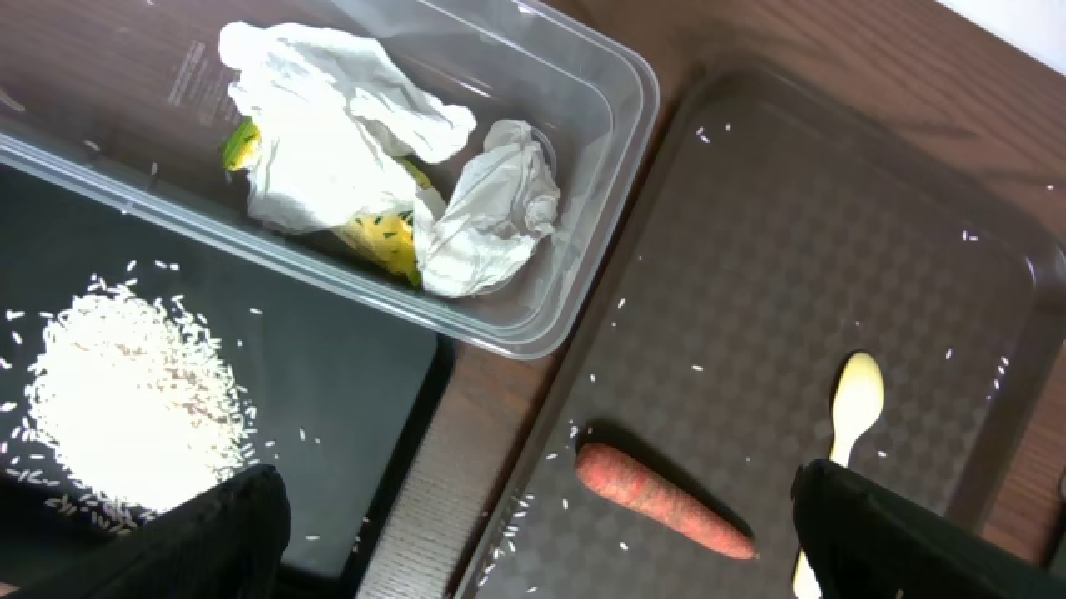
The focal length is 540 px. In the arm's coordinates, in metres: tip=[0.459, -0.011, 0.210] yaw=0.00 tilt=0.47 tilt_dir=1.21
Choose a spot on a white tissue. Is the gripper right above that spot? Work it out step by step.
White tissue: pixel (475, 247)
Spot straight below the gripper: (466, 350)
Offset right in the image ≈ 0.001 m
Offset up in the image ≈ 0.055 m
Image right, in the arm's axes = (cos(yaw), sin(yaw)) = (cos(0.00), sin(0.00)) = (1.000, 0.000)
Image up, in the arm's axes = (-sin(yaw), cos(yaw)) = (0.000, 1.000)
Move = offset right * image right + offset up * image up = 0.001 * (1.000, 0.000) + 0.055 * (0.000, 1.000) = (0.001, 0.055) m
Target = tip + move = (0.459, -0.011) + (0.001, 0.055) = (0.460, 0.044) m
Distance to move = sqrt(0.001^2 + 0.055^2) = 0.055 m
Lined up (within 0.02 m)? 0.055 >= 0.02, so no
